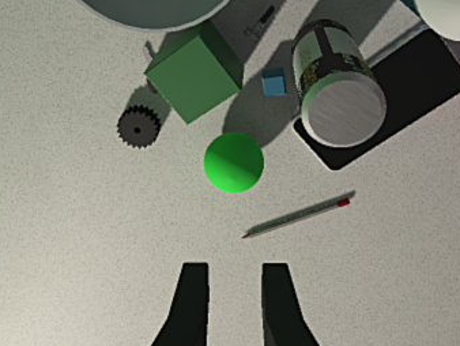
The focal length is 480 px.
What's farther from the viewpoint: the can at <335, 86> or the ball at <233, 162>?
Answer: The ball
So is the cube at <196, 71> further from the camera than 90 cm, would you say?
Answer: Nope
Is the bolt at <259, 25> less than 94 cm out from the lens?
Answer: Yep
